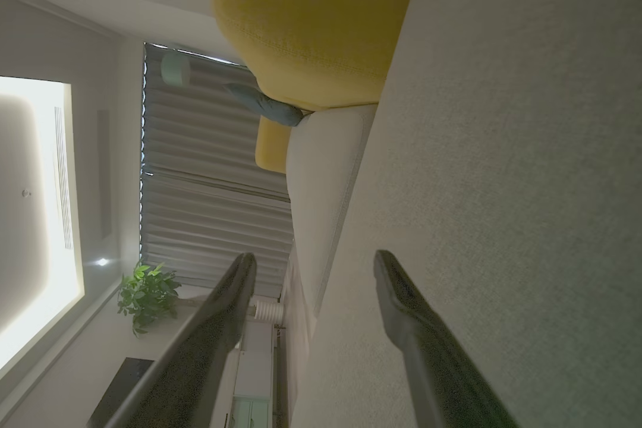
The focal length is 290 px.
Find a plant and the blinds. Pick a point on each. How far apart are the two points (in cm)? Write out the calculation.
Plant: pixel (147, 294), depth: about 334.3 cm
Blinds: pixel (210, 203), depth: about 396.2 cm
Difference across the image: about 123.3 cm
Depth difference = 396.2 - 334.3 = 61.9 cm
Distance = sqrt(difference across the image^2 + depth difference^2) = sqrt(123.3^2 + 61.9^2) = 138.0 cm
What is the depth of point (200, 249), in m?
4.219
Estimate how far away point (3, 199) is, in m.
2.336
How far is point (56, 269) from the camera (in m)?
3.121
